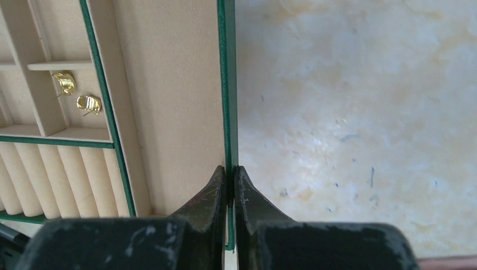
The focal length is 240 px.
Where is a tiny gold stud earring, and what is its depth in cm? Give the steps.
Position in the image: (65, 79)
Endpoints: (63, 72), (65, 95)
Size in the image = √((65 − 63)² + (95 − 72)²) = 23 px
Real size ≈ 1.4 cm
Depth = focal length × real size ÷ size in the image = 240 × 1.4 ÷ 23 = 14.6 cm
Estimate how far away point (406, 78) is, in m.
0.238
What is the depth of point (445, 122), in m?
0.244
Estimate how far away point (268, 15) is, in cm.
24.2
